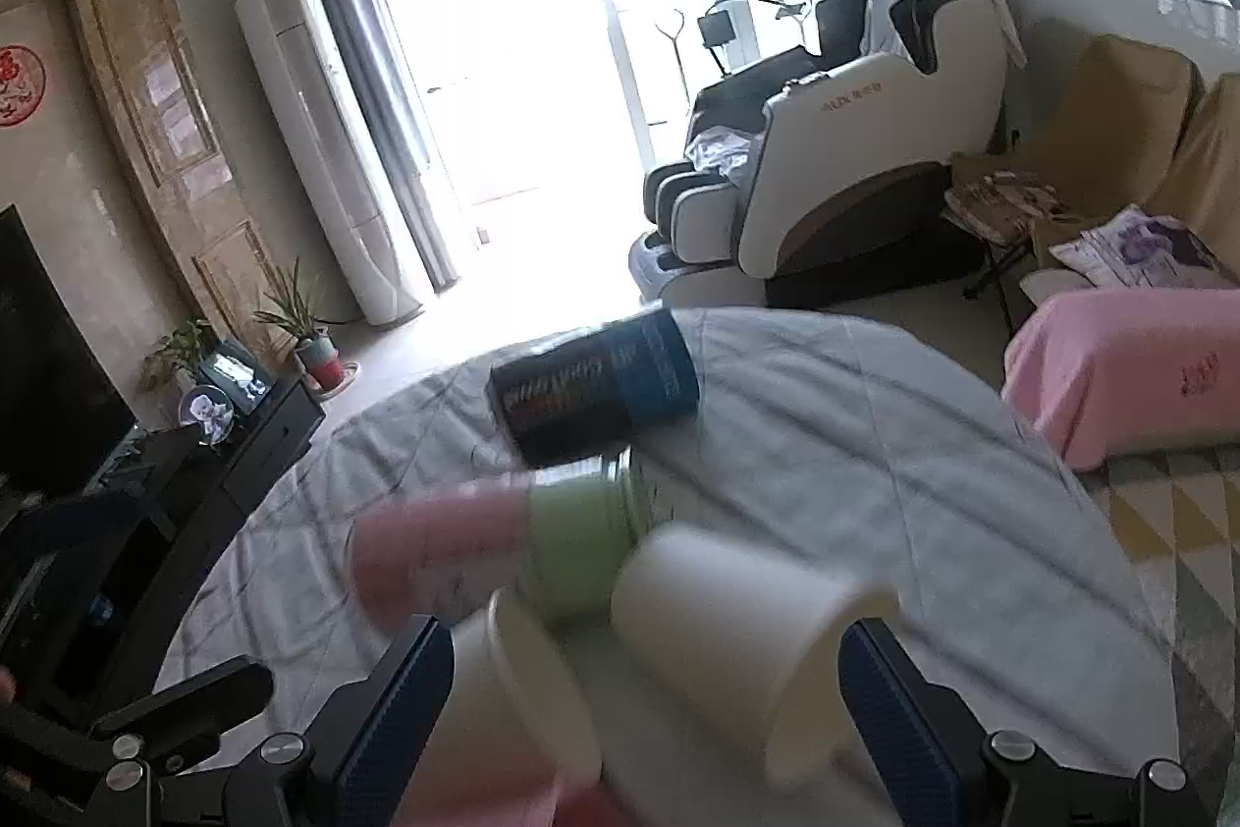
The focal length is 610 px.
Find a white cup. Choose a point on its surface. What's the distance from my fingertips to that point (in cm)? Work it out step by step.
Where the fingertips would meet: pixel (647, 636), depth ≈ 12.9 cm
White cup: pixel (743, 628), depth ≈ 16.9 cm
Ahead = object depth - fingertip depth = 16.9 - 12.9 = 4.0 cm
Right of the fingertips ≈ 2.8 cm
Down from the fingertips ≈ 0.9 cm
Straight-line distance = √(ahead² + right² + down²) = √(4.0² + 2.8² + 0.9²) = 5.0 cm
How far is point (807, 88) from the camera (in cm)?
124.5
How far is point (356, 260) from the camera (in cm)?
228.6
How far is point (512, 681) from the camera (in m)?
0.17
